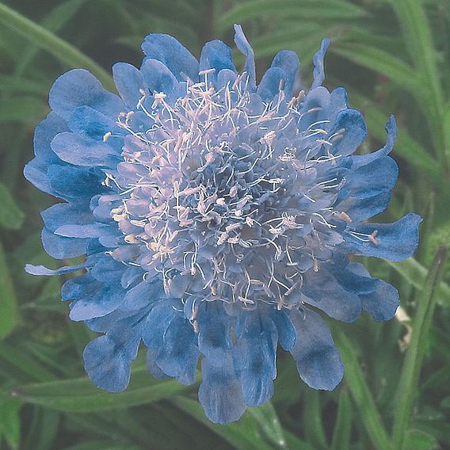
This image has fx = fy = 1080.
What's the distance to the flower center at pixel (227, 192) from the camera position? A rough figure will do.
16 cm.
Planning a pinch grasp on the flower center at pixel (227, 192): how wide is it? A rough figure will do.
4 cm.
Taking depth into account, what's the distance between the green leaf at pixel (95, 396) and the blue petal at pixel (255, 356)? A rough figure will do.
4 cm.
